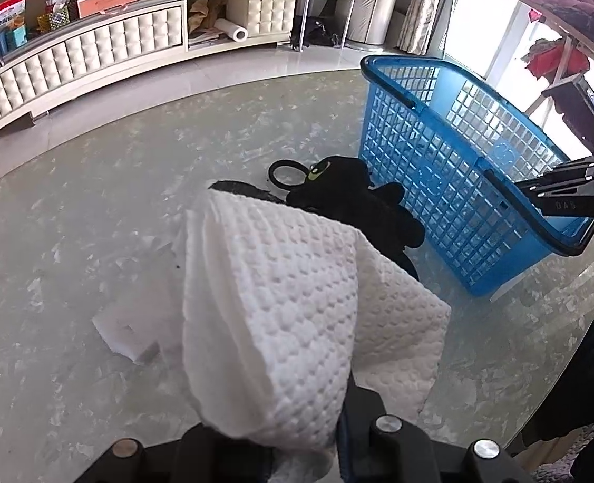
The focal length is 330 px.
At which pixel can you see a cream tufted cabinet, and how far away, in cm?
[103, 50], 101.9 cm

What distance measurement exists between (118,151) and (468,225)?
1.263ft

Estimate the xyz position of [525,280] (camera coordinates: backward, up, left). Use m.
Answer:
(-0.300, -0.038, -0.262)

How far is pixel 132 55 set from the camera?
1124 mm

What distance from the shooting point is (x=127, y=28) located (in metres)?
1.010

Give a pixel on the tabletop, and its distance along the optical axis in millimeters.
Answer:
(35, 388), 177 millimeters

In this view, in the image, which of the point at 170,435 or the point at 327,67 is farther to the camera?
the point at 327,67

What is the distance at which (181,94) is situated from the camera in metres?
1.175

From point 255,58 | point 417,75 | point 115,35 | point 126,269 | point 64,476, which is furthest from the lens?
point 255,58

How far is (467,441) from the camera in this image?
0.639ft

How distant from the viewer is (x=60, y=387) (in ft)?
0.602

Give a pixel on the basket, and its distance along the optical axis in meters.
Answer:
(447, 172), 0.234 meters

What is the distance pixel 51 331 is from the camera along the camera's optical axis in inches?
8.21

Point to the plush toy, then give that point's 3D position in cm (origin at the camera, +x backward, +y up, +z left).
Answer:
(352, 198), at (-25.4, 3.5, -4.4)

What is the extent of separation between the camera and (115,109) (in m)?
1.090

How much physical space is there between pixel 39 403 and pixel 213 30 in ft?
5.577

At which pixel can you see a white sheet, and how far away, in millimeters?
[124,330], 219 millimeters

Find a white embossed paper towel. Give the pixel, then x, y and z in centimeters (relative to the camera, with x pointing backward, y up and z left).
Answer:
(277, 314), at (-7.1, -1.6, 0.4)

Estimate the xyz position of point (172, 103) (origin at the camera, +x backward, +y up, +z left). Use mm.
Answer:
(-410, 202, 177)

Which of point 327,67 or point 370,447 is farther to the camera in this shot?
point 327,67

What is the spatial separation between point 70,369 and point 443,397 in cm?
30.0

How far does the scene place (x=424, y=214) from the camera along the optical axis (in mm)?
282

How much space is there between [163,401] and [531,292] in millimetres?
378
